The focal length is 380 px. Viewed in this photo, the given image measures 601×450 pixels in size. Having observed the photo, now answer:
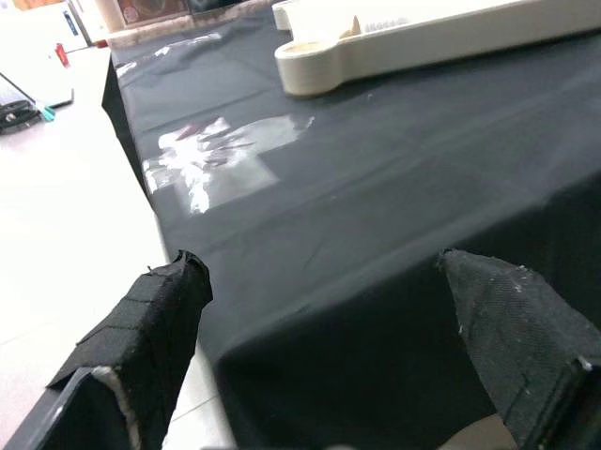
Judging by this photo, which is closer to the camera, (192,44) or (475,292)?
(475,292)

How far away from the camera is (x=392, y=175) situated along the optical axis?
228mm

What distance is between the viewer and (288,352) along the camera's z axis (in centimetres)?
16.6

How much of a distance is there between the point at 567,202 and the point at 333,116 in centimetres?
17.5

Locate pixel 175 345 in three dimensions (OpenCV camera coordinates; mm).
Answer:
(-26, 26, 81)

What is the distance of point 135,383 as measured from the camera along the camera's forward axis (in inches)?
2.57

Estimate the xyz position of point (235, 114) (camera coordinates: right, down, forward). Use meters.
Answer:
(-0.057, -0.098, 0.346)

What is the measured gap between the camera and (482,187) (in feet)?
0.668

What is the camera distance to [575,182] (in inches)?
7.60

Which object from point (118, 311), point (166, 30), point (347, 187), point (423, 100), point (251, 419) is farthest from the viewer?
point (166, 30)

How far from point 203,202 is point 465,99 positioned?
208 mm

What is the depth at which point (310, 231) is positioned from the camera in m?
0.204

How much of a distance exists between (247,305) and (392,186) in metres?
0.109

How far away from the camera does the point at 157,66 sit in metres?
0.539

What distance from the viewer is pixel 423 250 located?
0.177m

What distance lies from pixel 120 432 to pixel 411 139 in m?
0.237

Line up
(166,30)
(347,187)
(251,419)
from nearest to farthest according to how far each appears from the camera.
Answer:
(251,419), (347,187), (166,30)

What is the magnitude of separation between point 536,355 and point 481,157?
0.181 metres

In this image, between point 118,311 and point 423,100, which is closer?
point 118,311

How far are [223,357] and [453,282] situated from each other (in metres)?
0.098

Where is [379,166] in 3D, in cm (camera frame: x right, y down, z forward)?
(5.1, -3.6, 23.9)

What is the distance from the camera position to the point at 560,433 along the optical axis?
0.207 feet

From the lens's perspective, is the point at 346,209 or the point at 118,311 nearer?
the point at 118,311
